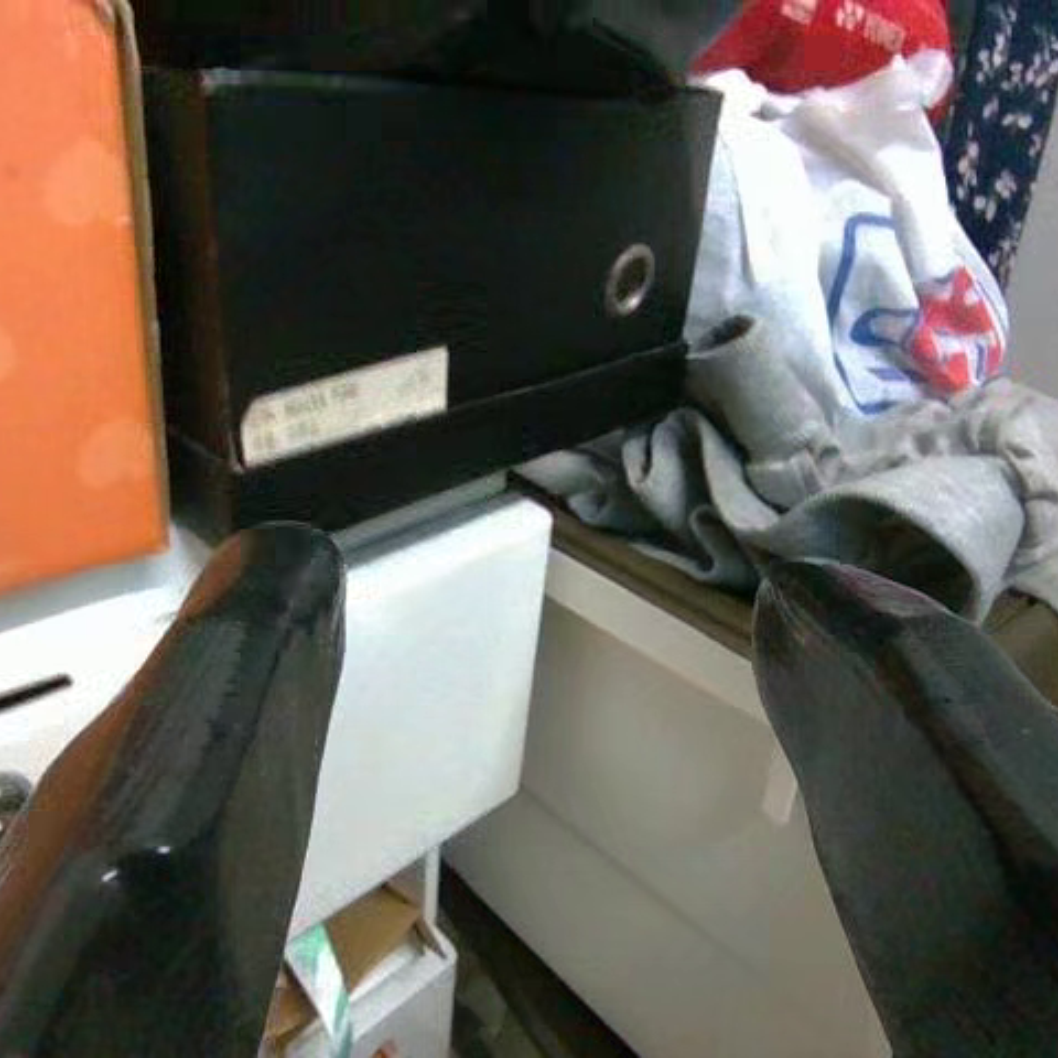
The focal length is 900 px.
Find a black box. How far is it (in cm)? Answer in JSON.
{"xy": [490, 243], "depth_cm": 27.1}
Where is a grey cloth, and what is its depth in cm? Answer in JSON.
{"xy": [968, 497], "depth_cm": 30.8}
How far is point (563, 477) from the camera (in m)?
0.41
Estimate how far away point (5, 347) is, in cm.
21.5
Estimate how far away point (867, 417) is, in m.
0.44
